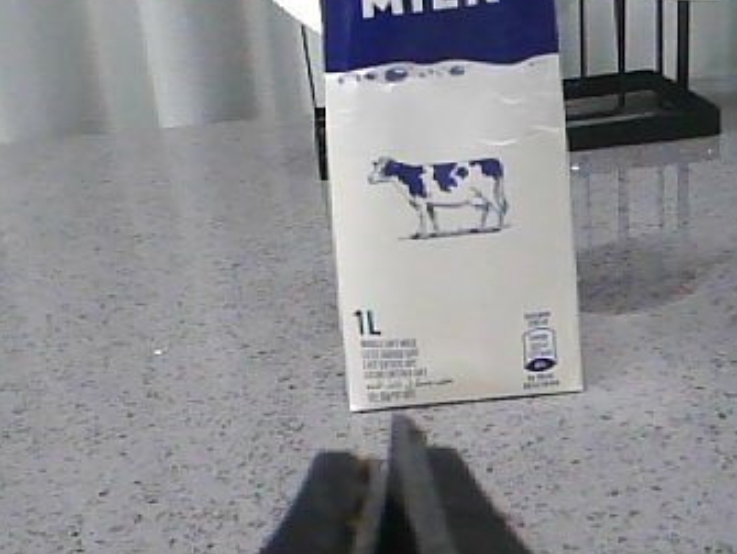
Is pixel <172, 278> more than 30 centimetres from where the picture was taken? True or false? true
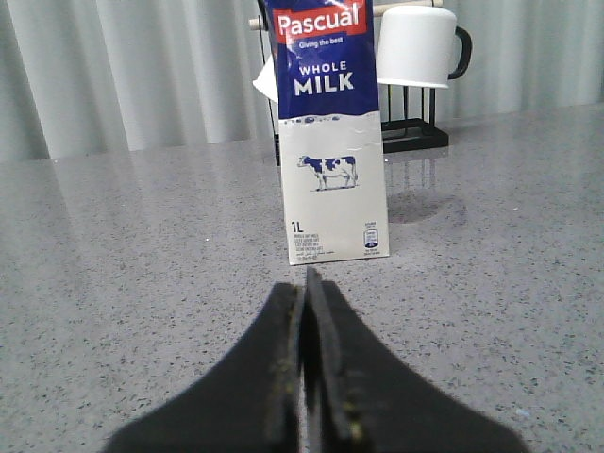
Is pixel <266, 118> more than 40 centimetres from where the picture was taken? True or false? true
